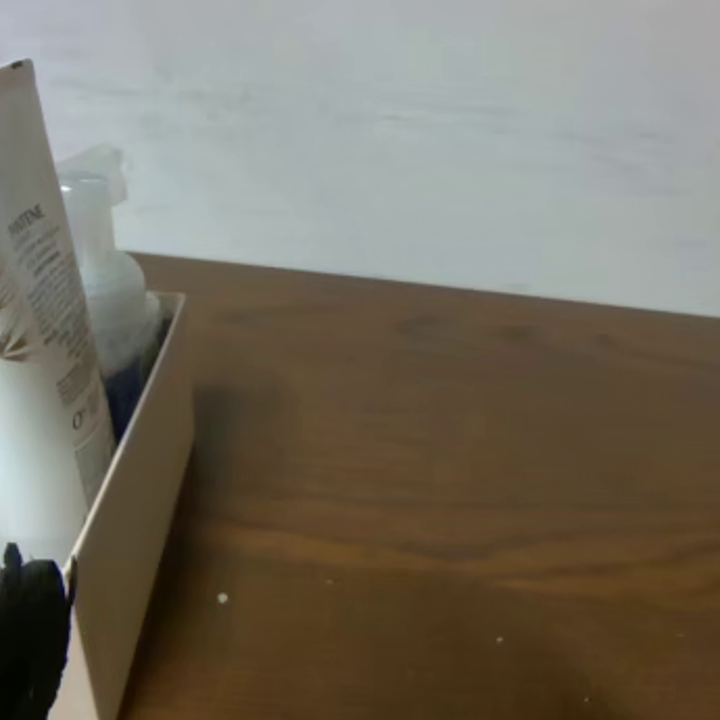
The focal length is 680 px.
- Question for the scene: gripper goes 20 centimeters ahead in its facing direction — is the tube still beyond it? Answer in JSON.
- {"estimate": false}
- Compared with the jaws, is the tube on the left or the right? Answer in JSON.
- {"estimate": "left"}
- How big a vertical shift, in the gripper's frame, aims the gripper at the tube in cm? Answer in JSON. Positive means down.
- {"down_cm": -0.9}
